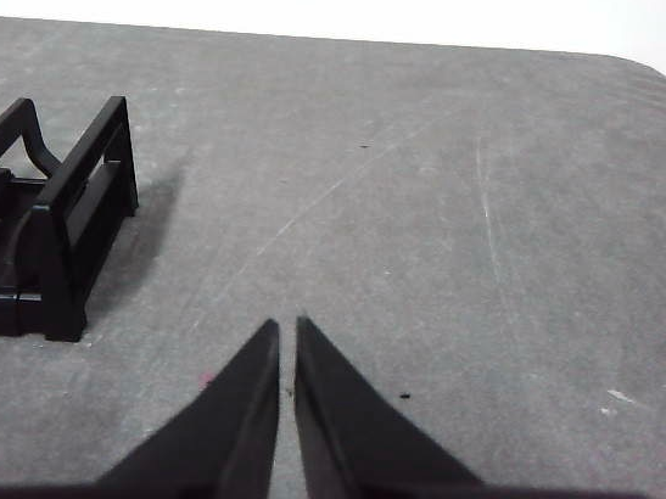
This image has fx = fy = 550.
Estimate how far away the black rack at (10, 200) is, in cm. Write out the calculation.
Physical size ≈ 12.5 cm
Edges: (8, 334), (13, 104)
Size in the image = √((13 - 8)² + (334 - 104)²) = 230 px
Distance = focal length × physical size / size in the image = 550 × 12.5 / 230 = 29.9 cm
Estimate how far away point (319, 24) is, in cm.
69.8
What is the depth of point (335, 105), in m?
0.527
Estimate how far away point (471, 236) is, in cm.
36.1
